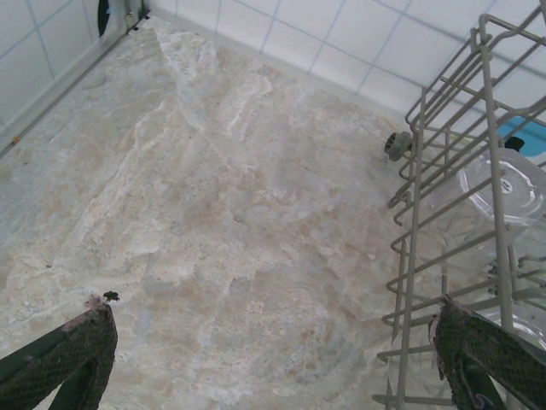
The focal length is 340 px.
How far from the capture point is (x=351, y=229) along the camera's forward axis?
35.1 cm

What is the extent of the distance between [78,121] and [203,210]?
0.517 ft

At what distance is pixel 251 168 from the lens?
357 mm

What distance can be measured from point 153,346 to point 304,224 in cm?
17.5

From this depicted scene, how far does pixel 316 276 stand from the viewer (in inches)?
12.42

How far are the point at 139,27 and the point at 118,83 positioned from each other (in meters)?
0.12

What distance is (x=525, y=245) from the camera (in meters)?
0.40

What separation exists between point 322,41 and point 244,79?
119mm

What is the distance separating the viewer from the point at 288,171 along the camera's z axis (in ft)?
1.20

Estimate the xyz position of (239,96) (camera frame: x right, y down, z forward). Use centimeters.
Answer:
(-3.9, -13.2, 40.2)

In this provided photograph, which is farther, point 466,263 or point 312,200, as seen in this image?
point 312,200

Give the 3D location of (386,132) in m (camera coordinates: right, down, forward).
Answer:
(0.149, -0.096, 0.436)

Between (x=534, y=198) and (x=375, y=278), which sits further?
(x=375, y=278)

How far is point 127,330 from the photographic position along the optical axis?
0.26m

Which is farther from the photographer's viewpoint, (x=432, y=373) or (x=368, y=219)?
(x=368, y=219)

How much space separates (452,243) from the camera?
0.27m

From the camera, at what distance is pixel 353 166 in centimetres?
39.4

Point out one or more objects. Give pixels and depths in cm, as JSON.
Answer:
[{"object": "table", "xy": [213, 213], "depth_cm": 32.1}]
